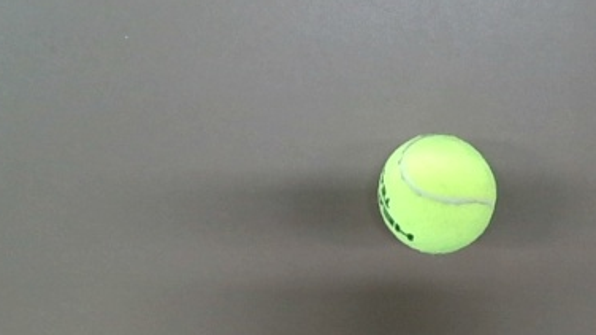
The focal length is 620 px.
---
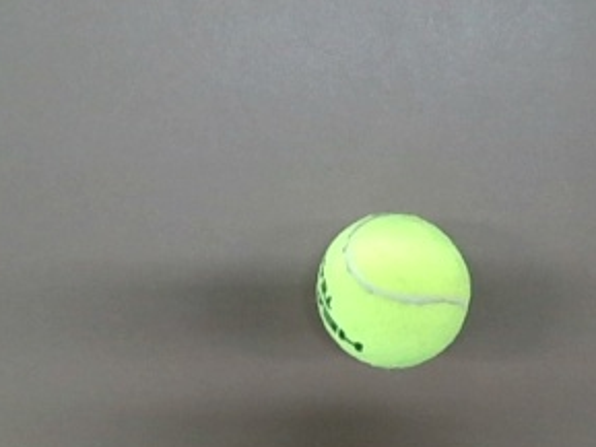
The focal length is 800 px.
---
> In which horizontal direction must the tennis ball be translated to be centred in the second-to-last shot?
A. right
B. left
B
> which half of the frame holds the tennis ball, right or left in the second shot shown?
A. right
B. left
A
